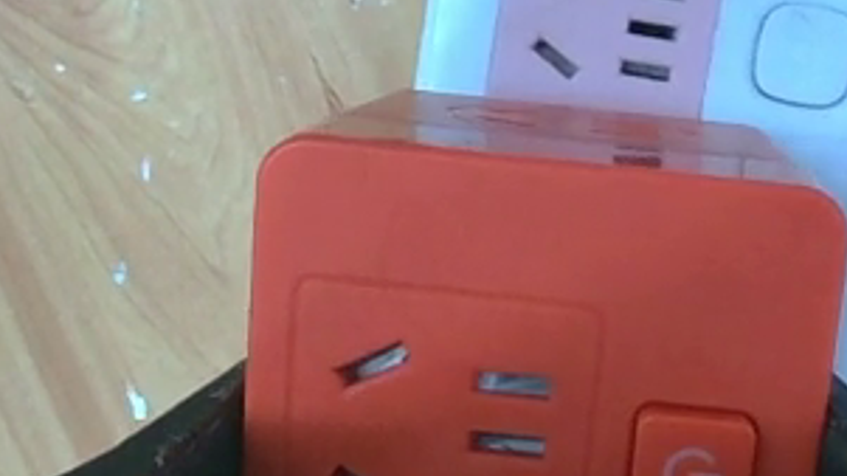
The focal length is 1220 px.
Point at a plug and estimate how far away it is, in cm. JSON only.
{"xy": [544, 271], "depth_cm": 11.9}
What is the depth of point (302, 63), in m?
0.224
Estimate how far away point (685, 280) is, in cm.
11.9
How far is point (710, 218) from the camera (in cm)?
11.8
